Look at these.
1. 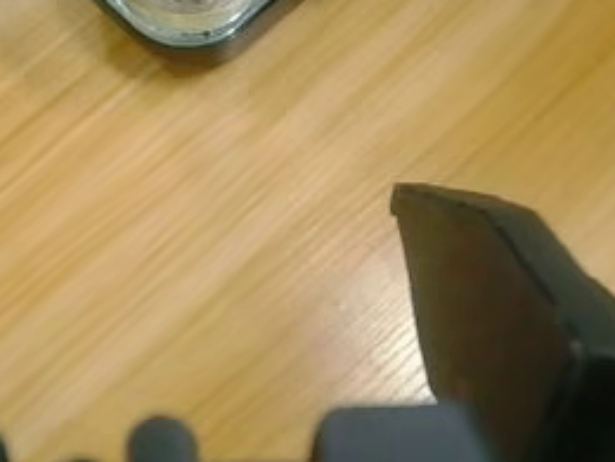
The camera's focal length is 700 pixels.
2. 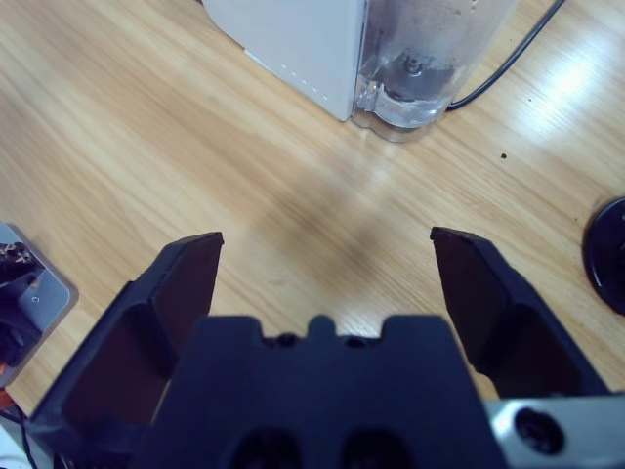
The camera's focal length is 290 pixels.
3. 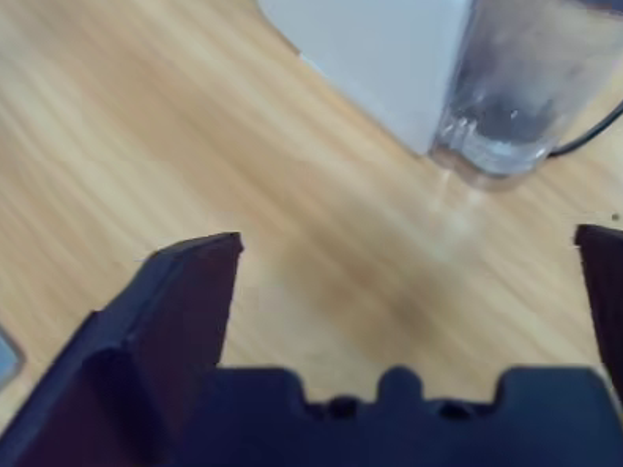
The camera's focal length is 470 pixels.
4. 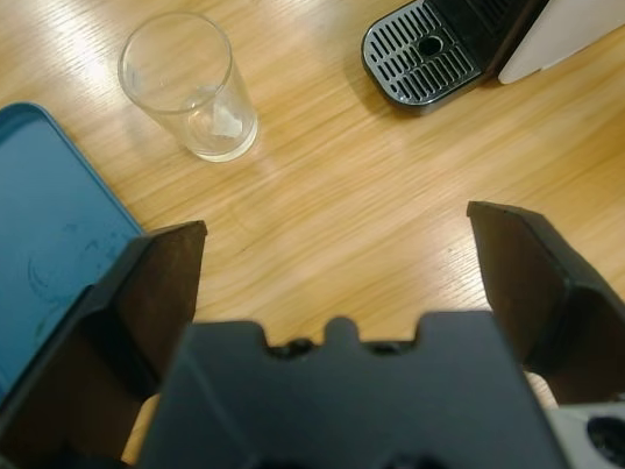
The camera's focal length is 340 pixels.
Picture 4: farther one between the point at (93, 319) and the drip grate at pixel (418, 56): The drip grate at pixel (418, 56).
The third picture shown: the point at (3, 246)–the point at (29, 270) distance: 2.5 cm.
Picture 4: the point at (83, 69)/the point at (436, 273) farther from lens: The point at (83, 69).
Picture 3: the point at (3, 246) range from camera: 34.2 cm.
